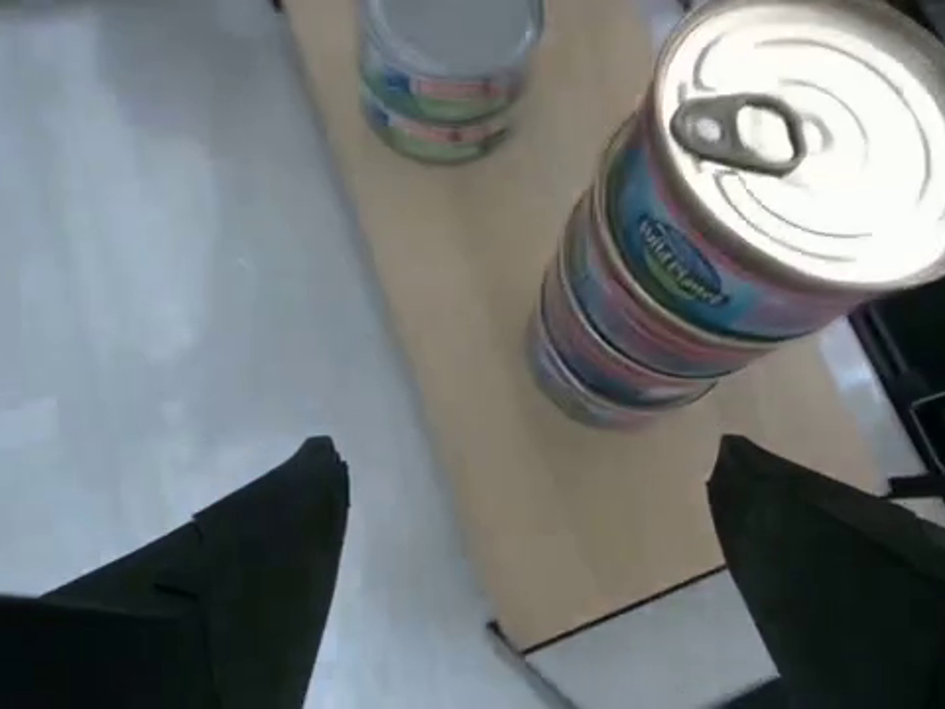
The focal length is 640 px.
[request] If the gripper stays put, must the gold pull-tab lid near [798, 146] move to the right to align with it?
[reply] Nope.
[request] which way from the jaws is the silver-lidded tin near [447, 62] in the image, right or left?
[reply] Left.
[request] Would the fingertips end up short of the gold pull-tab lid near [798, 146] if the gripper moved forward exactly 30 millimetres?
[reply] Yep.
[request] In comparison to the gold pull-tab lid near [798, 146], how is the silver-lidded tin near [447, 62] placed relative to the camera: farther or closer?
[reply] Farther.
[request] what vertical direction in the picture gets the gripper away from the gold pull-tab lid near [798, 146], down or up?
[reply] Down.
